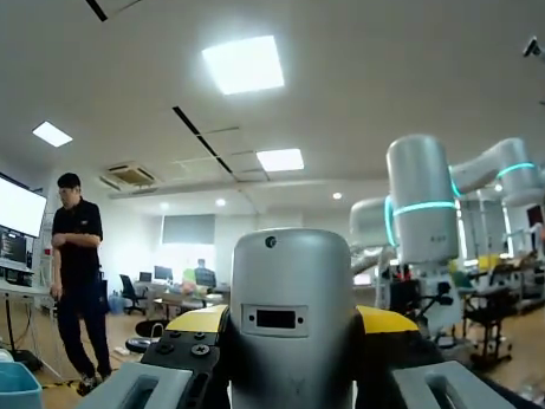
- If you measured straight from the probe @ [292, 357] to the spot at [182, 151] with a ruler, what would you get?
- They're about 357.9 cm apart.
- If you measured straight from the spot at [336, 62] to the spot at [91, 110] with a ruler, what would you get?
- They're about 266.9 cm apart.
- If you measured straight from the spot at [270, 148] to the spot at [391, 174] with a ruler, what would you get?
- They're about 305.2 cm apart.
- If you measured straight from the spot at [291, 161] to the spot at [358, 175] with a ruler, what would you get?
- They're about 129.4 cm apart.
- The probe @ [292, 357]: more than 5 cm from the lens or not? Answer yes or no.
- yes
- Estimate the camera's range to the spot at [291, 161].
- 361.0 cm or so.
